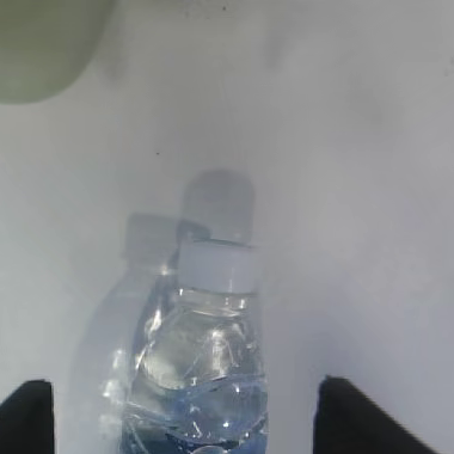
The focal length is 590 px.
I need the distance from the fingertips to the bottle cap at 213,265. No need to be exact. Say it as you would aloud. eleven centimetres
